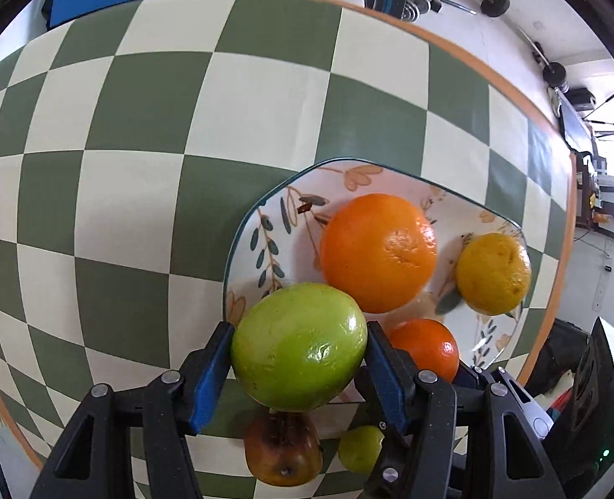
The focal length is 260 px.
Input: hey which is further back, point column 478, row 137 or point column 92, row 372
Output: point column 478, row 137
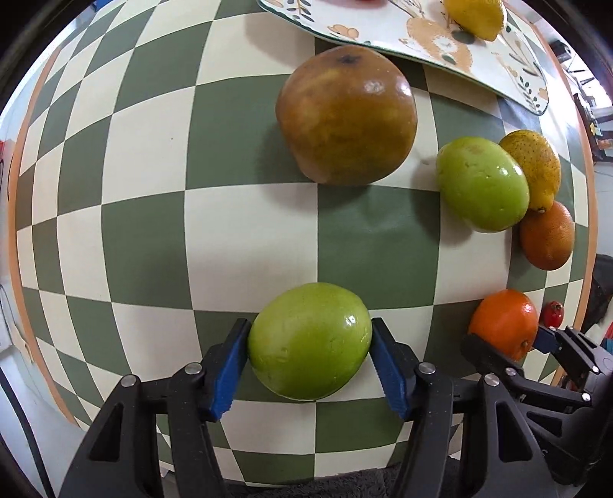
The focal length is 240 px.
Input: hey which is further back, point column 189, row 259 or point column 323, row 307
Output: point column 189, row 259
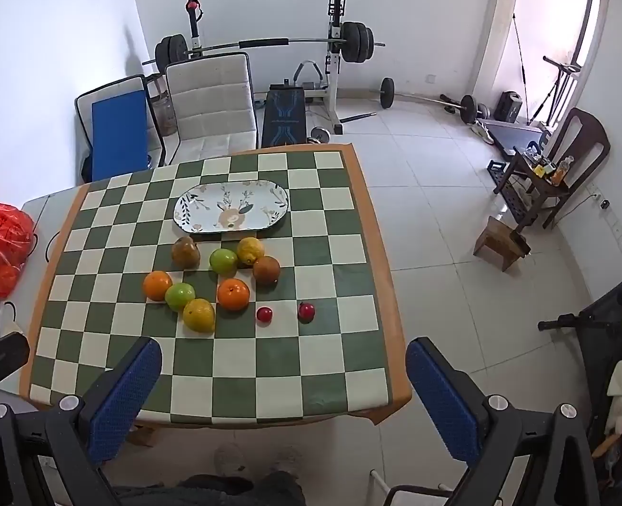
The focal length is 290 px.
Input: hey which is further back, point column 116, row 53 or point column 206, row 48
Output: point column 206, row 48
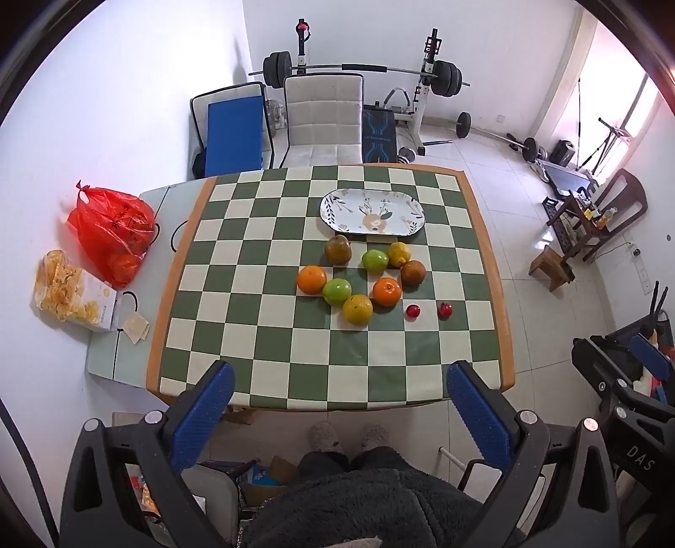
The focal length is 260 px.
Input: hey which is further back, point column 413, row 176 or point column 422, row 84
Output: point column 422, row 84
